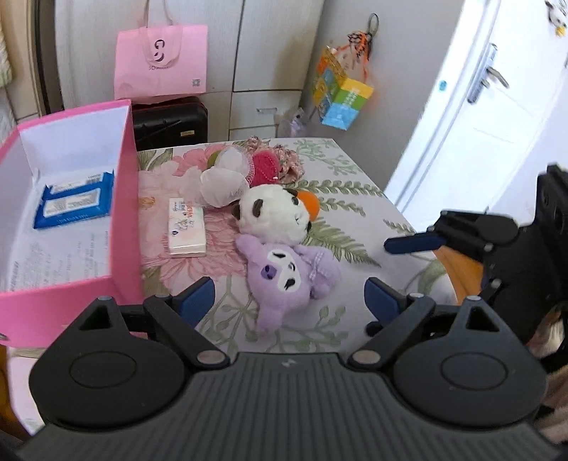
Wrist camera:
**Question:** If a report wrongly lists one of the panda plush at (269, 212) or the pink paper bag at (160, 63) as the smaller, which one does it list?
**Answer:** the pink paper bag

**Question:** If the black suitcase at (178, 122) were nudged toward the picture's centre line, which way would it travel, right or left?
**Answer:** right

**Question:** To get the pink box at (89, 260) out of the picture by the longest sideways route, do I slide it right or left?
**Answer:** right

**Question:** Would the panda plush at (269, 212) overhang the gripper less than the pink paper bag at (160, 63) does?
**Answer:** yes

